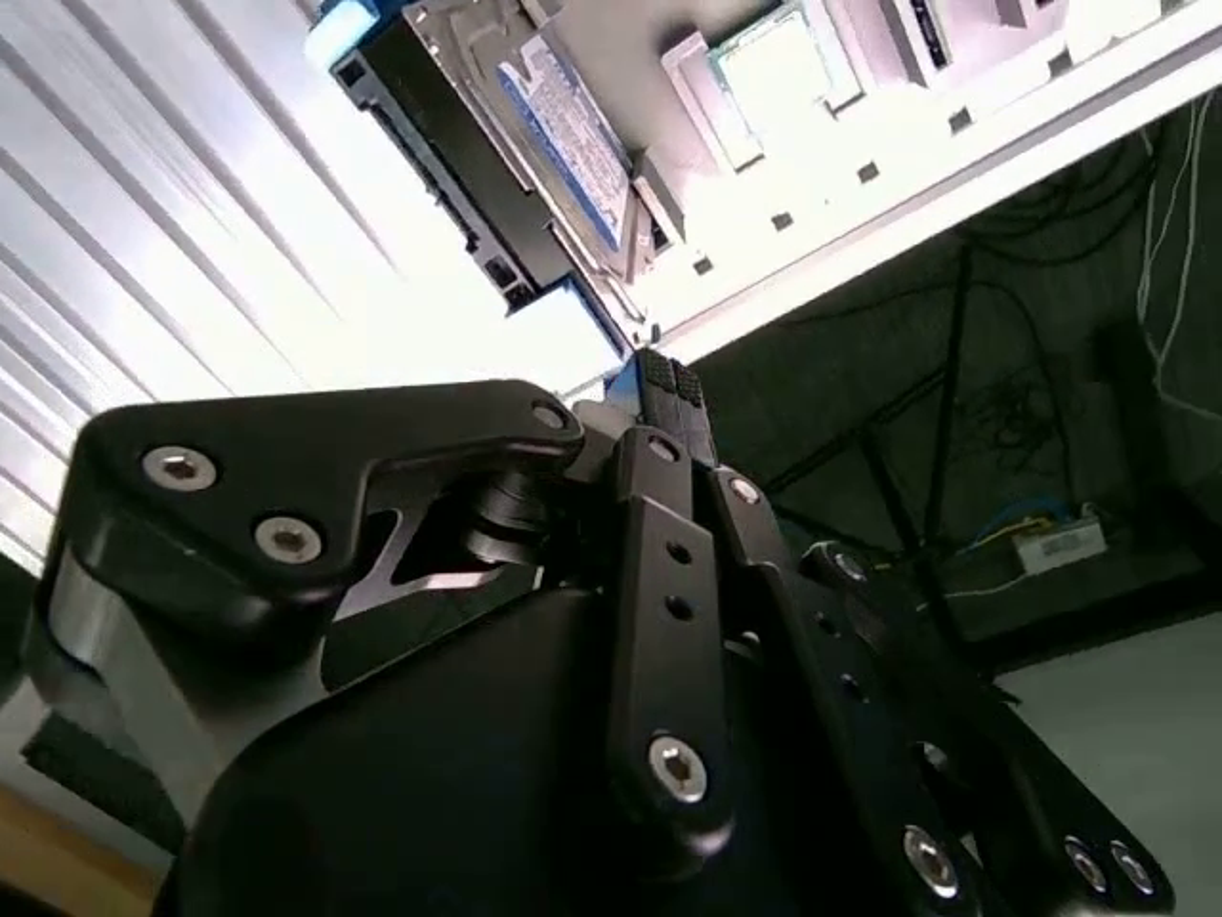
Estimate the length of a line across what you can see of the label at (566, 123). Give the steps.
True size ≈ 5.8 cm
Endpoints: (519, 47), (623, 214)
Size in the image = √((623 - 519)² + (214 - 47)²) = 197 px
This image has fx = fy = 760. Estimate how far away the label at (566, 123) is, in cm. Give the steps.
Distance = focal length × true size / size in the image = 760 × 5.8 / 197 = 22.4 cm
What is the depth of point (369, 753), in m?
0.062
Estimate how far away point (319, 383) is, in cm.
39.0
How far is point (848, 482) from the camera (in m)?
1.394
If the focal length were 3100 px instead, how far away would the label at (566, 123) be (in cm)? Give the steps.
Distance = focal length × true size / size in the image = 3100 × 5.8 / 197 = 91.3 cm
